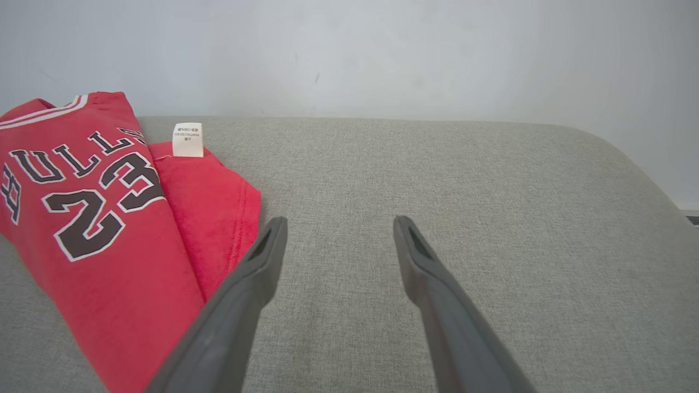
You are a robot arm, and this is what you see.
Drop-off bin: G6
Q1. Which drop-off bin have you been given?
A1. The drop-off bin is G6.

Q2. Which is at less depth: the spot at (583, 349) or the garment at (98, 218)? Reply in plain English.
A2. Of the spot at (583, 349) and the garment at (98, 218), the one in front from the camera's view is the spot at (583, 349).

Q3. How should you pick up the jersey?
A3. Pinch a fold of fabric and lift gently.

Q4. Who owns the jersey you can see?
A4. Can't tell from the photo.

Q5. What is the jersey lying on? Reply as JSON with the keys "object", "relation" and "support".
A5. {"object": "jersey", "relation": "on", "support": "grey fabric-like surface"}

